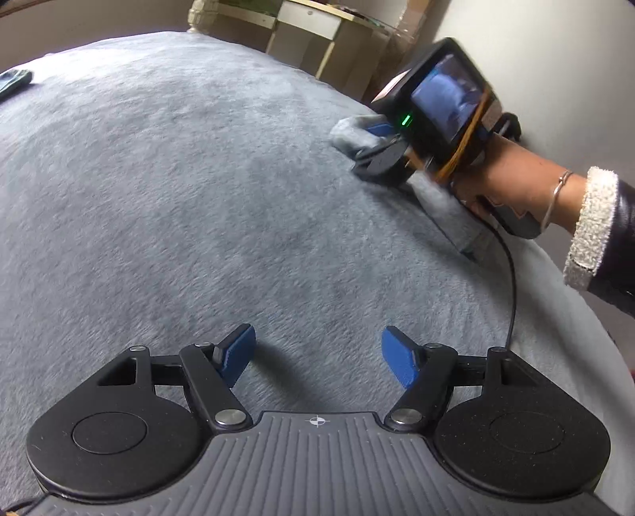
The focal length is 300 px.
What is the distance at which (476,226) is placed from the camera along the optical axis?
25.9cm

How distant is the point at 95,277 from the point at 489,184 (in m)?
0.264

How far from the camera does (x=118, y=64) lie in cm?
28.2

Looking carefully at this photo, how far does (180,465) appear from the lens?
0.139ft

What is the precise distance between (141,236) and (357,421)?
147 millimetres

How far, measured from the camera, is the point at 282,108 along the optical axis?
32.1 cm

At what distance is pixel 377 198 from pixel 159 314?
0.202 meters

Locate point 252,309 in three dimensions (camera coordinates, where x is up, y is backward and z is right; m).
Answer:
(-0.025, -0.149, -0.033)

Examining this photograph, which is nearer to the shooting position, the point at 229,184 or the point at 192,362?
the point at 192,362

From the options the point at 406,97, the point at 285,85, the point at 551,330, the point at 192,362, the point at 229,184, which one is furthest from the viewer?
the point at 285,85

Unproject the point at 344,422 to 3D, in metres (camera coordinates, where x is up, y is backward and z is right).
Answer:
(-0.036, -0.060, 0.006)

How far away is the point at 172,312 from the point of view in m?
0.129

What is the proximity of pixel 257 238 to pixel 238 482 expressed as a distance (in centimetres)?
14.8

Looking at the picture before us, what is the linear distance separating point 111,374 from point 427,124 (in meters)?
0.205

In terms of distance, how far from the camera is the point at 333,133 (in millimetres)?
308

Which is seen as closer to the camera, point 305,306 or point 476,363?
point 476,363

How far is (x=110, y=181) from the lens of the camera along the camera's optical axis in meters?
0.161

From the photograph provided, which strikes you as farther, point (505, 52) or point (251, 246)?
point (505, 52)

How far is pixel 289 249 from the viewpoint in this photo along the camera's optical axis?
0.596 ft

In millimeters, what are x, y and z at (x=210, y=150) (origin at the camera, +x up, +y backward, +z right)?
(88, -217, -86)

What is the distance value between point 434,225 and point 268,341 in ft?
0.668

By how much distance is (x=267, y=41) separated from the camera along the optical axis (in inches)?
44.28

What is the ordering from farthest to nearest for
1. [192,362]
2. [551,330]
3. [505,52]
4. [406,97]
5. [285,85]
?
[505,52] → [285,85] → [551,330] → [406,97] → [192,362]
